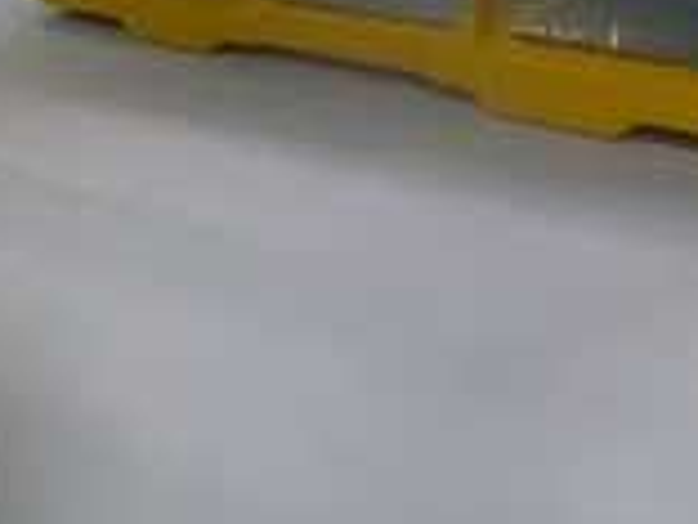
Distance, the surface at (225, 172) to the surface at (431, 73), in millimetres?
89 mm

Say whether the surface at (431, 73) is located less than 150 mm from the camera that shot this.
No

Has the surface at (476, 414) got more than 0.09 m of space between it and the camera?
Yes

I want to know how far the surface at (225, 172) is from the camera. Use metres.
0.327 m

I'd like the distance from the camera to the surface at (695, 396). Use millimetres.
218 mm

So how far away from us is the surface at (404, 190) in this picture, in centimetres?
30.8 cm

